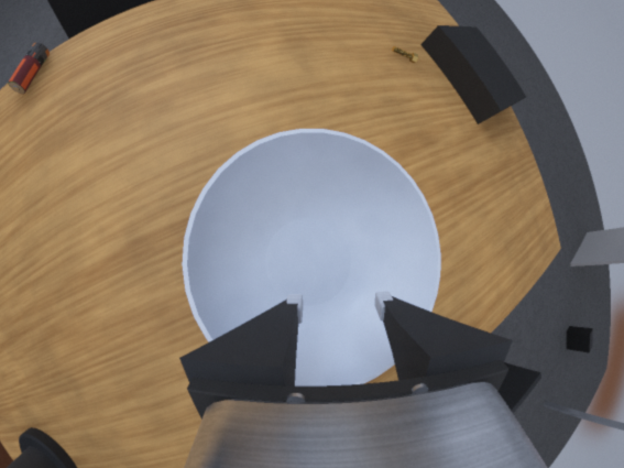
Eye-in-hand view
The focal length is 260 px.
| nearer item, the bowl @ (x=314, y=246) vs the box @ (x=473, y=69) | bowl |
| the point at (x=276, y=154) z distance from camera (meters) | 0.18 |
| nearer the camera, the point at (x=208, y=293) or the bolt @ (x=411, y=57) | point at (x=208, y=293) |
| distance from camera to the point at (x=106, y=123) (meters) | 0.18 |
| larger camera distance the point at (x=336, y=36) or the point at (x=317, y=236) | point at (x=336, y=36) |
| the point at (x=104, y=273) distance from lens (meters) | 0.17 |
